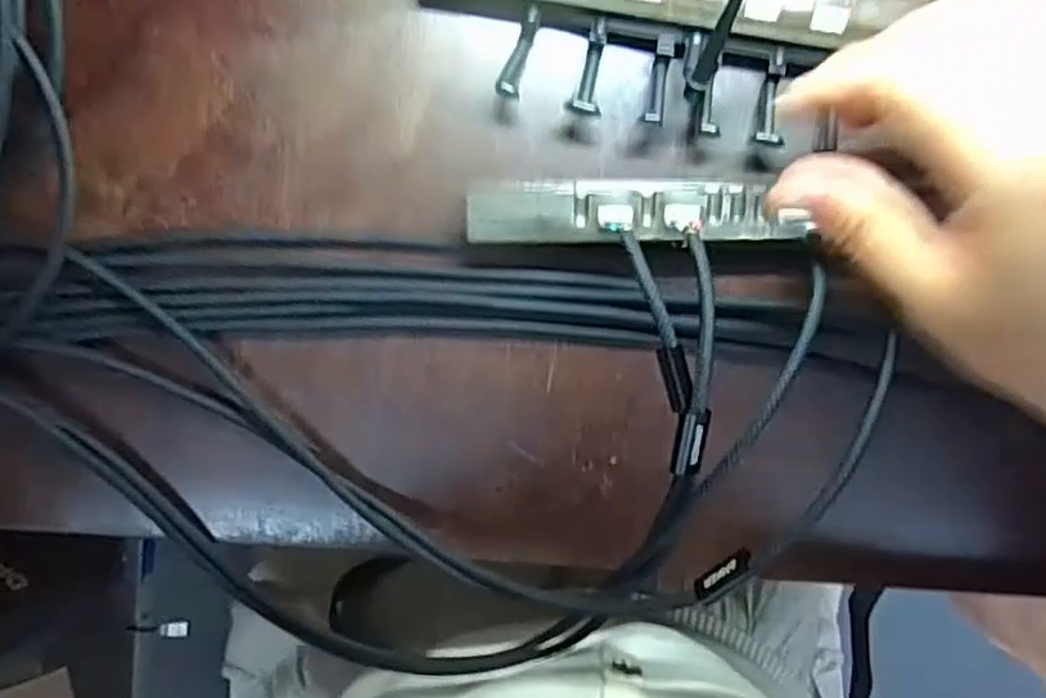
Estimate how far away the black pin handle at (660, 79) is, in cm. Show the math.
Endpoints: (667, 32), (650, 125)
Physical span ≈ 3.1 cm
Span in the image = √((667 − 650)² + (125 − 32)²) = 95 px
Focal length ≈ 760 px
Distance from the camera = focal length × physical span ÷ span in the image = 760 × 3.1 ÷ 95 = 24.8 cm
